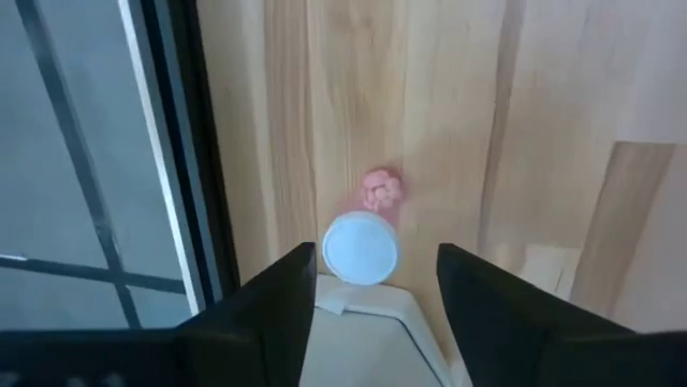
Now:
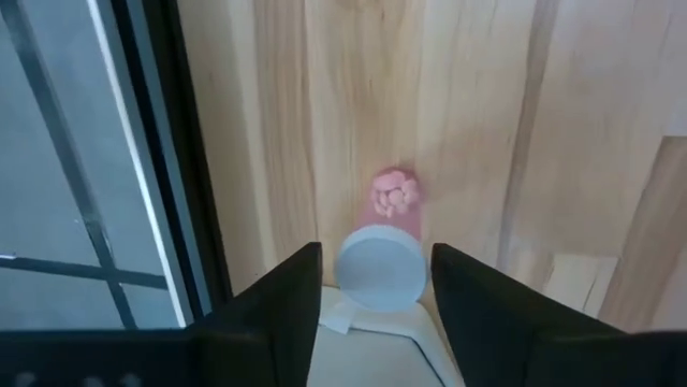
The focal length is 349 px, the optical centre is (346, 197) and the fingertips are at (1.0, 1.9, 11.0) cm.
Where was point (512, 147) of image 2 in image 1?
[486, 152]
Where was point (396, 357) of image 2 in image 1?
[385, 338]
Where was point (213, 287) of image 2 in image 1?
[224, 277]
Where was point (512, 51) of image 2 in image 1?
[483, 67]
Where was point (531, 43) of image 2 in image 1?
[499, 62]
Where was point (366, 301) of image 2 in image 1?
[356, 283]
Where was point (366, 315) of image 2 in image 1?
[357, 297]
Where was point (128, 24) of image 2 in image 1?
[159, 42]
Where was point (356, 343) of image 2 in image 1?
[349, 324]
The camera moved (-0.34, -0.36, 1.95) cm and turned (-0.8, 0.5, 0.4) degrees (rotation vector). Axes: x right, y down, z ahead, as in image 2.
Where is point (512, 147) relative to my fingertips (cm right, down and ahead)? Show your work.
Match in image 1: (486, 152)
Lens distortion: small
Corrected for the turn = (486, 152) rotated by (0.8, -0.5, -0.4) degrees = (482, 146)
Shift in x = 482 - 512 = -30 px
Pixels from centre = 482 - 346 = 136 px
Depth = (focal length · move right - pixels from centre · move ahead) / shift = (349 · (-0.34) - 136 · 1.95) / (-30) = (-118.66 - 265.2) / (-30) = -383.86 / (-30) = 12.8 cm
Right of the camera = (x - centre x) · depth / focal length = (512 - 346) · 12.8 / 349 = 6.1 cm
Down from the camera = (y - centre y) · depth / focal length = (147 - 197) · 12.8 / 349 = -1.8 cm
From the fingertips = (right, down, depth) - fingertips = (6.1, -1.8, 12.8) - (1.0, 1.9, 11.0) = (5.1, -3.7, 1.8) cm
If I closed now, would that point be between the fingertips? no
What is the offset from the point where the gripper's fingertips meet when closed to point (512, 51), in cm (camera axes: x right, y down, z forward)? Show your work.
Match in image 1: (483, 67)
Lens distortion: small
Corrected for the turn = (483, 67) rotated by (0.8, -0.5, -0.4) degrees = (479, 61)
Shift in x = 479 - 512 = -33 px
Pixels from centre = 479 - 346 = 133 px
Depth = (focal length · move right - pixels from centre · move ahead) / shift = (349 · (-0.34) - 133 · 1.95) / (-33) = (-118.66 - 259.35) / (-33) = -378.01 / (-33) = 11.5 cm
Right of the camera = (x - centre x) · depth / focal length = (512 - 346) · 11.5 / 349 = 5.5 cm
Down from the camera = (y - centre y) · depth / focal length = (51 - 197) · 11.5 / 349 = -4.8 cm
From the fingertips = (right, down, depth) - fingertips = (5.5, -4.8, 11.5) - (1.0, 1.9, 11.0) = (4.5, -6.7, 0.5) cm
If I closed now, would that point be between the fingertips? no
